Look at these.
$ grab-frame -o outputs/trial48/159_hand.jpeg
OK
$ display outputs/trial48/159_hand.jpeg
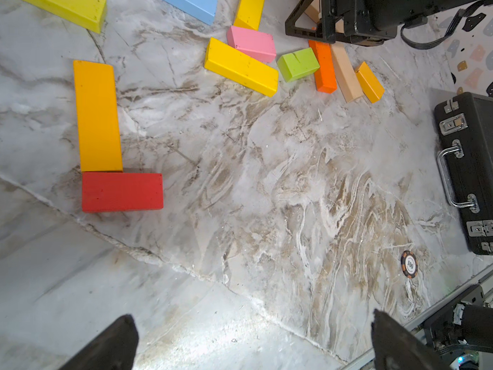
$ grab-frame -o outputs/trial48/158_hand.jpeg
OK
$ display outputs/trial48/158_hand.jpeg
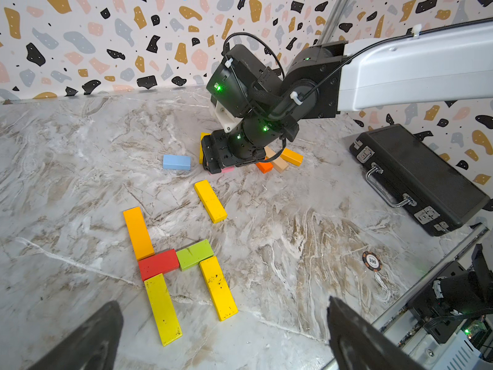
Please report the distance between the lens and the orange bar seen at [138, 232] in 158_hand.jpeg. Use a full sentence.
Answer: The photo places the orange bar seen at [138, 232] in 158_hand.jpeg at a depth of 337 mm.
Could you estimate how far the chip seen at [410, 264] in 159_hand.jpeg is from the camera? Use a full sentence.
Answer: Seen from the camera, the chip seen at [410, 264] in 159_hand.jpeg lies at a depth of 375 mm.
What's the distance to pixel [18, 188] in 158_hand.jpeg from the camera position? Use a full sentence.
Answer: By my estimate, pixel [18, 188] in 158_hand.jpeg is 327 mm from the camera.
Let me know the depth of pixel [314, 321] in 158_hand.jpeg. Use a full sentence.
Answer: The photo places pixel [314, 321] in 158_hand.jpeg at a depth of 355 mm.
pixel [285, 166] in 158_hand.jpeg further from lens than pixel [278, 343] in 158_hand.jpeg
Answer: Yes
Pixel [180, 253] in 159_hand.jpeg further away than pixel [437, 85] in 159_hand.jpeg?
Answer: No
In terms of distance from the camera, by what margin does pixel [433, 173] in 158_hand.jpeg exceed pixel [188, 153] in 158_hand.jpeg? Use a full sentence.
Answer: The distance from the camera to pixel [433, 173] in 158_hand.jpeg exceeds that to pixel [188, 153] in 158_hand.jpeg by 107 mm.
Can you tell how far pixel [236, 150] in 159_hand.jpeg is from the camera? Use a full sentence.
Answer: The photo places pixel [236, 150] in 159_hand.jpeg at a depth of 276 mm.
